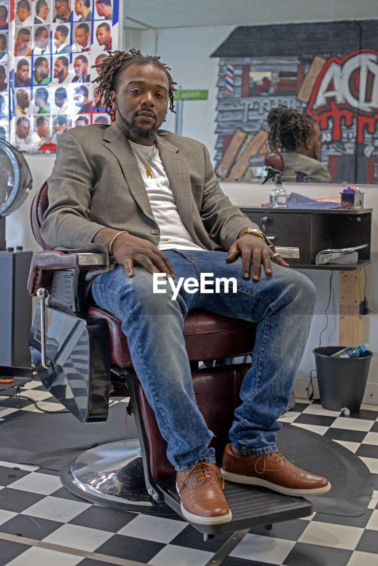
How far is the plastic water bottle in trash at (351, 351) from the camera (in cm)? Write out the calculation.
Endpoints: (331, 356), (367, 349)
Actual span ≈ 18.3 cm
Span in the image = √((367 − 331)² + (356 − 349)²) = 37 px
Focal length ≈ 610 px
Depth = focal length × actual span ÷ span in the image = 610 × 18.3 ÷ 37 = 301.7 cm
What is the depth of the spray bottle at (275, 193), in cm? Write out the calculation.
Endpoints: (269, 166), (277, 207)
Actual span ≈ 21.2 cm
Span in the image = √((277 − 269)² + (207 − 166)²) = 42 px
Depth = focal length × actual span ÷ span in the image = 610 × 21.2 ÷ 42 = 307.9 cm
